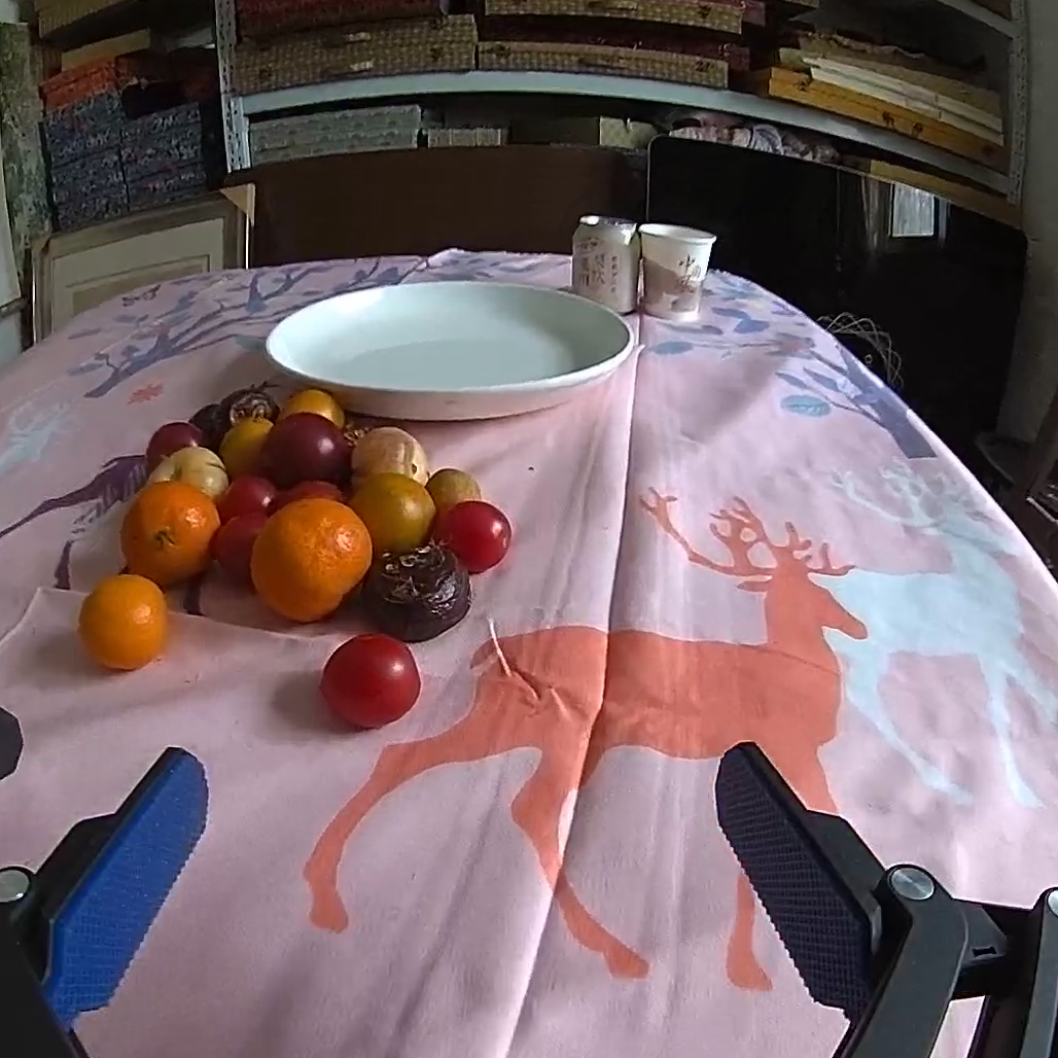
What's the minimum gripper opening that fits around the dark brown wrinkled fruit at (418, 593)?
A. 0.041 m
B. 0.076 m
A. 0.041 m
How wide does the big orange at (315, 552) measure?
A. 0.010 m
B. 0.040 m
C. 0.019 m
B. 0.040 m
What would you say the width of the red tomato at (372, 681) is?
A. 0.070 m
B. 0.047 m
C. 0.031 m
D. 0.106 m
C. 0.031 m
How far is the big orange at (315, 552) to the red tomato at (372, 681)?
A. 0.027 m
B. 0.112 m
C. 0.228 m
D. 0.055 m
D. 0.055 m
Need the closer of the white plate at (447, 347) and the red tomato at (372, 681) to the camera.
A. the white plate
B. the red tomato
B. the red tomato
